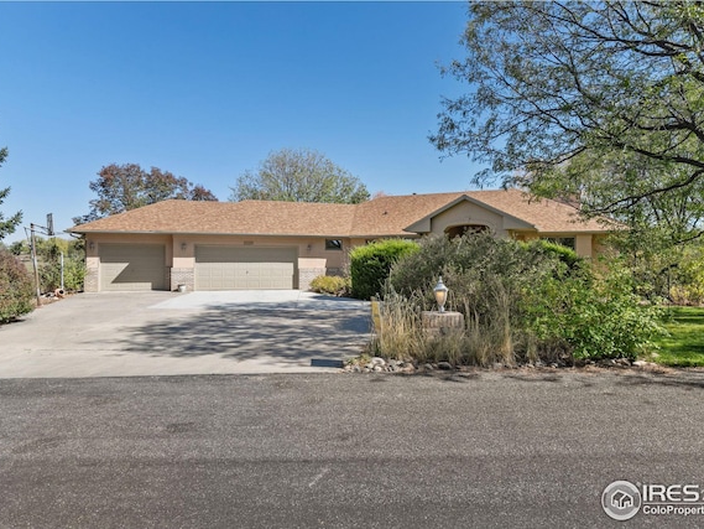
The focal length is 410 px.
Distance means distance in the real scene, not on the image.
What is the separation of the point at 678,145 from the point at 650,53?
117 inches

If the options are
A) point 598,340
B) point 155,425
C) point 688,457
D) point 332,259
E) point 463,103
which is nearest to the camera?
point 688,457

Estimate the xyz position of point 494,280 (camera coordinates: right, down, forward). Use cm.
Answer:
(281, 32, 811)

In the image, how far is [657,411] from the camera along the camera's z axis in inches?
176

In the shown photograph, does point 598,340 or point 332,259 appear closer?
point 598,340

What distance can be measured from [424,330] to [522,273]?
9.89 ft

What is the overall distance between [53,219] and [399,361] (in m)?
18.4

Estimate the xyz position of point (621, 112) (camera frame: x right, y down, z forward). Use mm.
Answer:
(5439, -3067, 8252)

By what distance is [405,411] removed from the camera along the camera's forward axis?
4.61m

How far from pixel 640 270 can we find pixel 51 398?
1333 cm

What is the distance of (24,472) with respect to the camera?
3.34 m

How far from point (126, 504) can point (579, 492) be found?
320 centimetres

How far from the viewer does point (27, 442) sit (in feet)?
12.8

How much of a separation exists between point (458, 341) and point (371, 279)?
402 inches

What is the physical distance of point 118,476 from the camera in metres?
3.27

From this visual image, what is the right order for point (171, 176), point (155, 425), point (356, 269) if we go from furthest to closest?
point (171, 176) → point (356, 269) → point (155, 425)

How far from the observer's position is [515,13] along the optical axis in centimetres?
935

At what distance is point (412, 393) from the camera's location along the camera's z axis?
526 centimetres

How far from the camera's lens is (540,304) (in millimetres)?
7072

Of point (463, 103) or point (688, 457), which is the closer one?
point (688, 457)

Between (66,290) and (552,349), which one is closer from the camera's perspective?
(552,349)

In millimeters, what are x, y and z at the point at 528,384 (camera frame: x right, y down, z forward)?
(2381, 1613, 5522)

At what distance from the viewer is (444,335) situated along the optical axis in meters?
7.00
